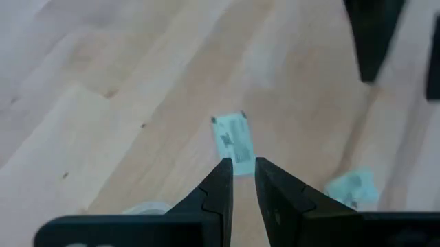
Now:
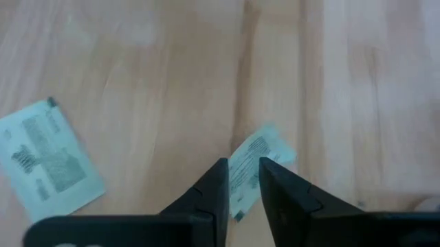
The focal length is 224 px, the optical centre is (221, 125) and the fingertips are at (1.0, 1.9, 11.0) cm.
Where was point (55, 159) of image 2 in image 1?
[239, 145]
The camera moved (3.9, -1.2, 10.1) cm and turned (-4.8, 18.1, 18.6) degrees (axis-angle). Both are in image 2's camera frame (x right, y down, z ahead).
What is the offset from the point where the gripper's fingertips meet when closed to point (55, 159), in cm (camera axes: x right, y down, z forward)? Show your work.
Match in image 1: (239, 145)
Lens distortion: small
With the camera's turn undone = (239, 145) rotated by (4.8, -18.1, -18.6) degrees = (171, 131)
Shift in x = 171 - 55 = 116 px
Pixels from centre = 171 - 221 = -50 px
Depth = (focal length * move right - pixels from centre * move ahead) / shift = (224 * 3.9 - (-50) * 10.1) / 116 = (873.6 - (-505)) / 116 = 1378.6 / 116 = 11.9 cm
Right of the camera: about -9.0 cm
Down from the camera: about 1.8 cm
Offset = (right, down, depth) - fingertips = (-9.0, 1.8, 11.9) - (1.0, 1.9, 11.0) = (-10.0, -0.1, 0.9) cm
Between the fingers? no
